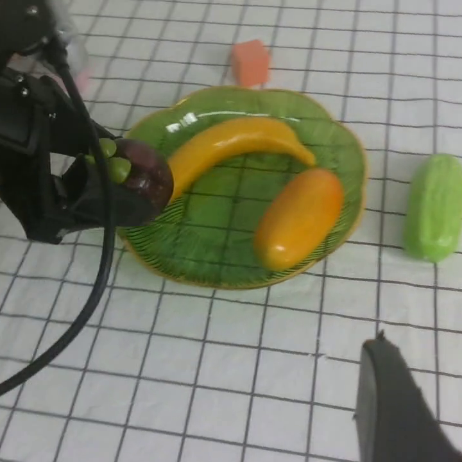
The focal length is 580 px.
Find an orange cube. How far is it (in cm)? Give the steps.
Position in the image: (251, 62)
Edges: (231, 66), (269, 61)
Apparent size = sqrt((269 - 231)^2 + (66 - 61)^2) = 38 px
Real size ≈ 4.5 cm
Depth = focal length * real size / apparent size = 580 * 4.5 / 38 = 68.7 cm
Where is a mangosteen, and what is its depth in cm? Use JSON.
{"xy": [144, 180], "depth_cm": 41.3}
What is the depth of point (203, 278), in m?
0.531
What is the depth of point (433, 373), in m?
0.475
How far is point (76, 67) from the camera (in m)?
0.697
